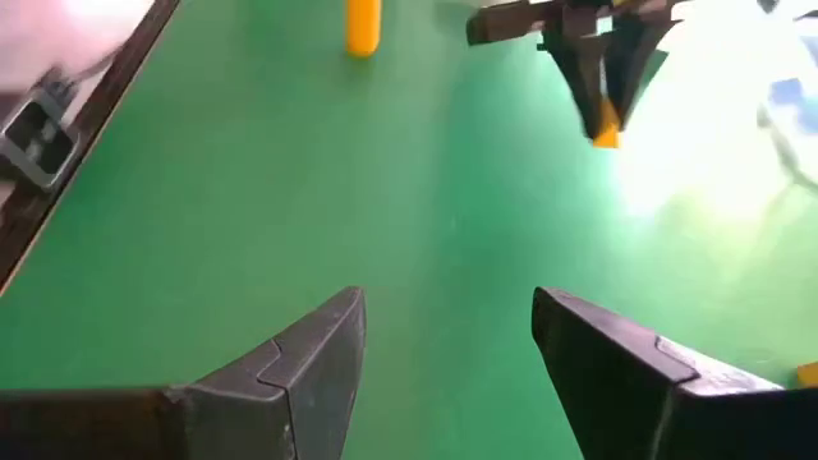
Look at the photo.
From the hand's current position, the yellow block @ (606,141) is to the right.
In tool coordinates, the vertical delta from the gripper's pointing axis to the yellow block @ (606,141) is 10 mm up.
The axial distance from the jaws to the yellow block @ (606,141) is 219 mm.
